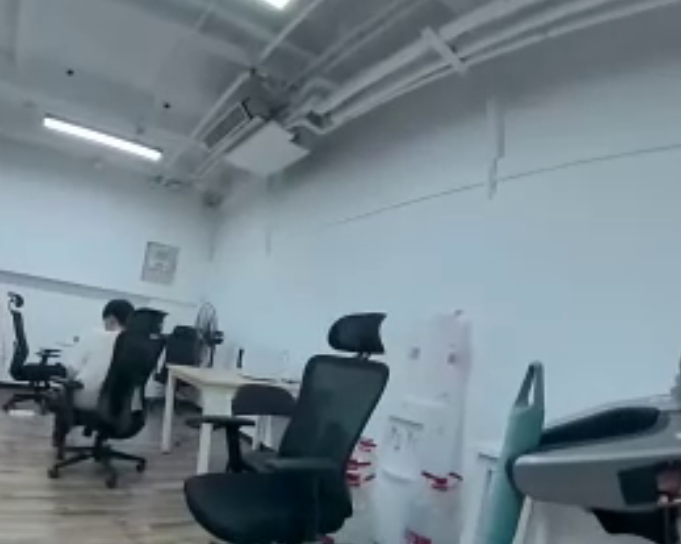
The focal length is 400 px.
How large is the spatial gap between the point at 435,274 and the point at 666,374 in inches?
55.46

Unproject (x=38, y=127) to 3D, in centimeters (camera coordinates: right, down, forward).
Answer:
(-353.4, -189.5, 407.3)

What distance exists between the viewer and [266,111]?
3445 mm

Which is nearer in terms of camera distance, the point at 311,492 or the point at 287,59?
the point at 311,492

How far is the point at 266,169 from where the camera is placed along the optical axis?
418.1cm

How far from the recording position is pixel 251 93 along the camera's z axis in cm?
348.4

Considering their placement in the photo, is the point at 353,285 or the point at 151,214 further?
the point at 151,214

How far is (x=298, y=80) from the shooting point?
10.849 ft

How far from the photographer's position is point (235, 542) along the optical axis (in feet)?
3.25

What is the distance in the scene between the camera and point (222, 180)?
5406mm

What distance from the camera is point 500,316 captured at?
6.794 ft

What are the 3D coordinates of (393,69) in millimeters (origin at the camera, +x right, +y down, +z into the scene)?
(337, -1313, 2524)

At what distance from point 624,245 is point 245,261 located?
3.83 m

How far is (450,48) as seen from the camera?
2226 millimetres

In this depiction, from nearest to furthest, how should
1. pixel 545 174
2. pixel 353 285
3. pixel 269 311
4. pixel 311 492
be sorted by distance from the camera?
pixel 311 492
pixel 545 174
pixel 353 285
pixel 269 311

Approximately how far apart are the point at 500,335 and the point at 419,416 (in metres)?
0.62

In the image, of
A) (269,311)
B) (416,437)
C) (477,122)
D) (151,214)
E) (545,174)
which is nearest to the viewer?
(416,437)

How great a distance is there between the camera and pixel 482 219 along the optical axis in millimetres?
2343

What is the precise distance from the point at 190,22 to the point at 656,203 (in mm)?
3221

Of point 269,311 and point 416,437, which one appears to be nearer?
point 416,437

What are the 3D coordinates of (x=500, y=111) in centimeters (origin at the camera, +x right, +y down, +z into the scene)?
(100.2, -104.0, 244.4)

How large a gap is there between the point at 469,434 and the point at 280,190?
10.863 ft

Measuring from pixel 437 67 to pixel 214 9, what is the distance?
65.42 inches
